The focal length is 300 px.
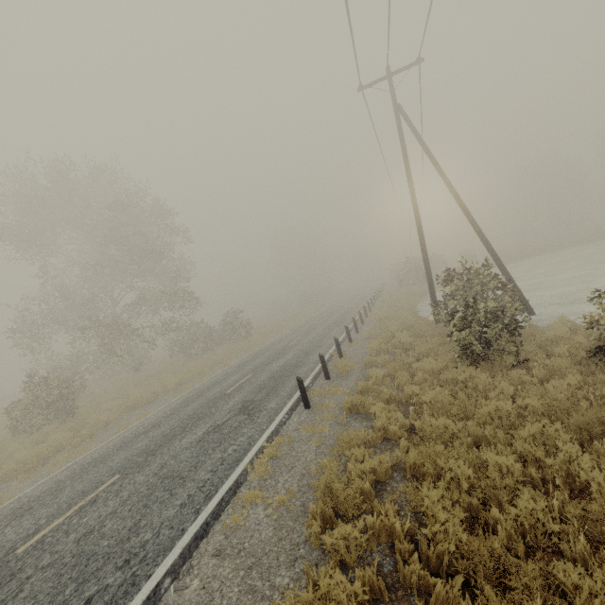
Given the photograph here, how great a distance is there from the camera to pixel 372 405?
315 inches

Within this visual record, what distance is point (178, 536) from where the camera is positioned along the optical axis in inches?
204

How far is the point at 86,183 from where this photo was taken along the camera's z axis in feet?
78.2

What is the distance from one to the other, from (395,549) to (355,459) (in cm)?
214

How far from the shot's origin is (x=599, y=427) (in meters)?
4.82

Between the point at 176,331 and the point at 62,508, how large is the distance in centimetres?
2114

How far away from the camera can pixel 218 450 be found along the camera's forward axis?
7.83 meters

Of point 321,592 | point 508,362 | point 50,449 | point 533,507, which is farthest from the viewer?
point 50,449

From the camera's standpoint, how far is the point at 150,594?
423 cm

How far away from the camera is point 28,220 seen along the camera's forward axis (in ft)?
69.4

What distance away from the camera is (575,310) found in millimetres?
12477

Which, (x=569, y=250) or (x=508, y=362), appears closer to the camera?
(x=508, y=362)

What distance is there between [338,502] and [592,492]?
342 centimetres

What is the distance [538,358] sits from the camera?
7812 millimetres

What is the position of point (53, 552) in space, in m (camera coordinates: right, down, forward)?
(-4.54, 4.56, 5.52)

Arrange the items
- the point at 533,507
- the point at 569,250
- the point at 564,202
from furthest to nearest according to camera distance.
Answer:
the point at 564,202 > the point at 569,250 > the point at 533,507

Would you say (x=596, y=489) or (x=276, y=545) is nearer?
(x=596, y=489)

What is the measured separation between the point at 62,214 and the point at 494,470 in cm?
2924

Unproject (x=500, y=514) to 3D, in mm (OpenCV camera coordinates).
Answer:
(2446, 2621, 3736)

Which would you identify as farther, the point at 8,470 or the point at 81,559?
the point at 8,470

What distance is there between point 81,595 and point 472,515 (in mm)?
5838

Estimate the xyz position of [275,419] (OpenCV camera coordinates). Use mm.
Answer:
(-795, 3446, 8930)
